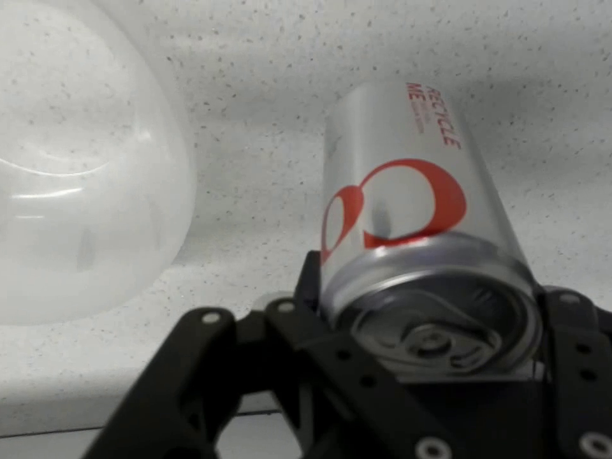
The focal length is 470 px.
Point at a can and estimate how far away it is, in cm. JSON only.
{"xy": [430, 289], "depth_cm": 11.9}
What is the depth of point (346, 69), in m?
0.280
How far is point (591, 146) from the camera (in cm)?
32.5
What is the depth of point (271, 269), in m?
0.367
